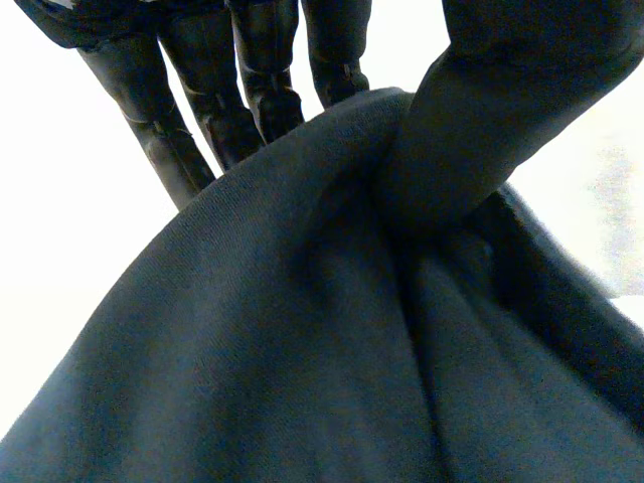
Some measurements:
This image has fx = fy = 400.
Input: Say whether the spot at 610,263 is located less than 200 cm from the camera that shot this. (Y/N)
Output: Y
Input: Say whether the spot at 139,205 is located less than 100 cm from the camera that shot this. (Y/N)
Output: Y
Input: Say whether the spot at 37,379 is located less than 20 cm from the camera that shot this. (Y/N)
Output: N
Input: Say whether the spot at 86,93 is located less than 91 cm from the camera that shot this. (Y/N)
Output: Y
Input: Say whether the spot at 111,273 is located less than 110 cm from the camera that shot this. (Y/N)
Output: Y
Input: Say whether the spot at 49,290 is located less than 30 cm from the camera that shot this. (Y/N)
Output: N
